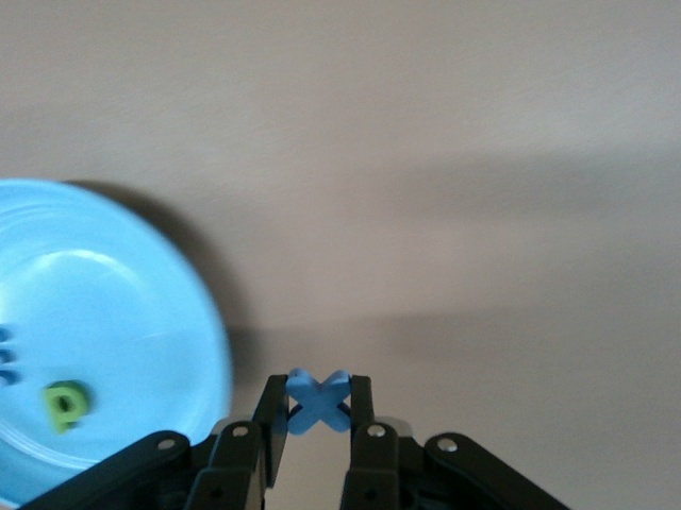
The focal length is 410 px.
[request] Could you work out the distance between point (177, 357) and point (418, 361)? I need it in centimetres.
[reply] about 14.0 cm
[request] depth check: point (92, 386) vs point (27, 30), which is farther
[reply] point (92, 386)
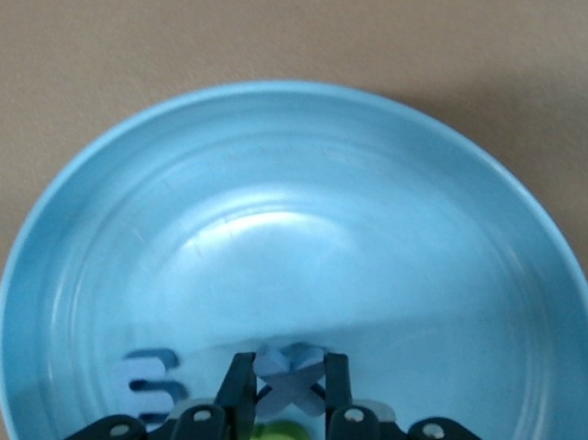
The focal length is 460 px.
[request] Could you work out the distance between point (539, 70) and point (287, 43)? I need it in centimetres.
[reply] about 8.2 cm
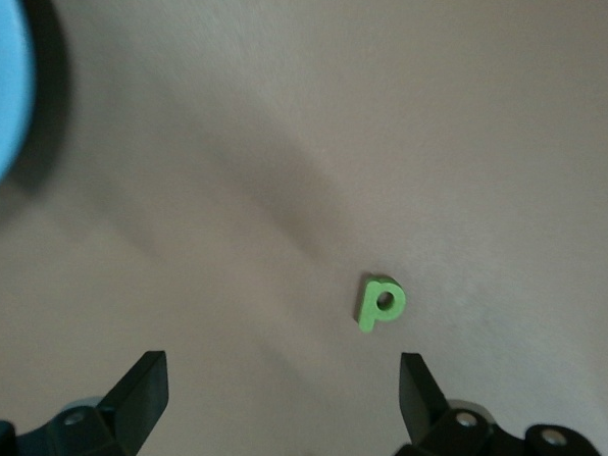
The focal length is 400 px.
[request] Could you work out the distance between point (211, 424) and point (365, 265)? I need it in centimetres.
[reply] about 14.8 cm
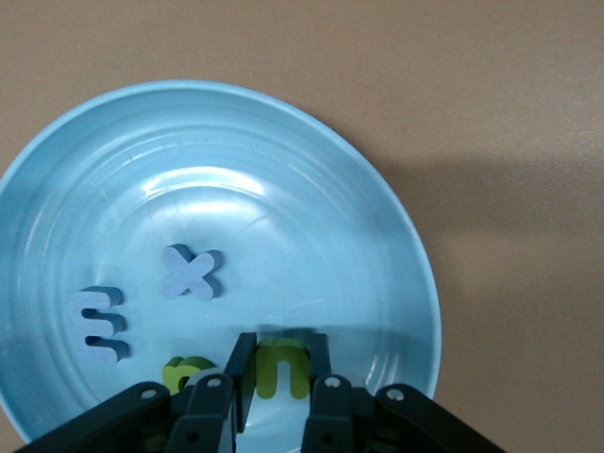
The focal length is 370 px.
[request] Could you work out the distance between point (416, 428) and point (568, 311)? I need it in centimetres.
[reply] about 10.3 cm
